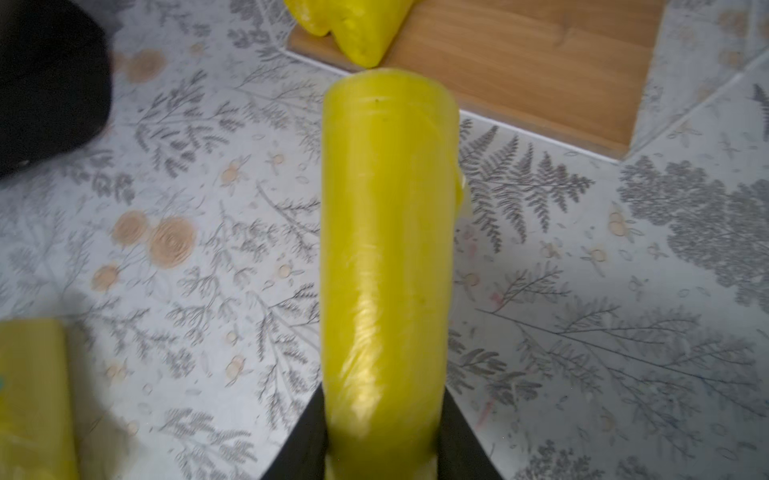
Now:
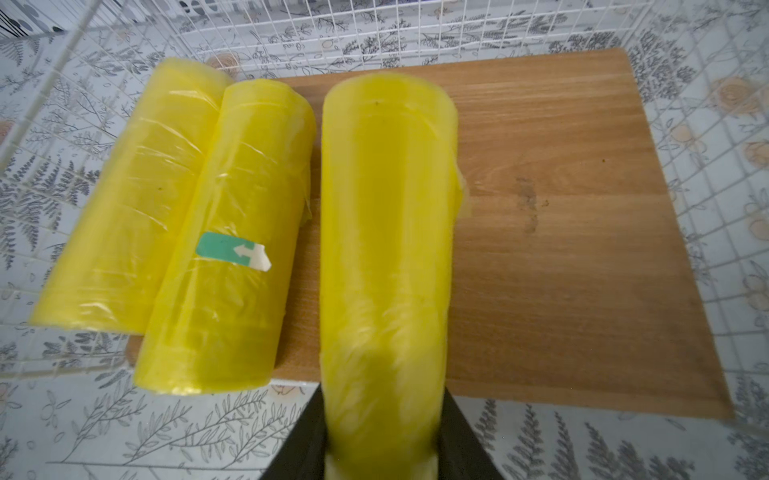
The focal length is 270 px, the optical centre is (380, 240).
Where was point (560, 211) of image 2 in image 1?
[582, 37]
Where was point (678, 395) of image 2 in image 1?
[601, 133]
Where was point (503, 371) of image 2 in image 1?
[510, 100]
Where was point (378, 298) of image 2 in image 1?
moved
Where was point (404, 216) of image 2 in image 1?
moved
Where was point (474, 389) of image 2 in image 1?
[491, 103]
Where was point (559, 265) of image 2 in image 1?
[567, 63]
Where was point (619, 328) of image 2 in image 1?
[585, 99]
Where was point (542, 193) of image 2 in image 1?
[576, 26]
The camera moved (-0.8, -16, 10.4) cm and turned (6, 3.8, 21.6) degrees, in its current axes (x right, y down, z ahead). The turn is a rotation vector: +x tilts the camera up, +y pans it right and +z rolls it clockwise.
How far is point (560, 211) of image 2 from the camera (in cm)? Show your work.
In image 1: (582, 37)
Lens distortion: small, but non-square pixels can throw off triangulation
Depth: about 13.7 cm
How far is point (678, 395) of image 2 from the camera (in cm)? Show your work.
In image 1: (601, 133)
Lens distortion: small, but non-square pixels can throw off triangulation
Depth: about 10.8 cm
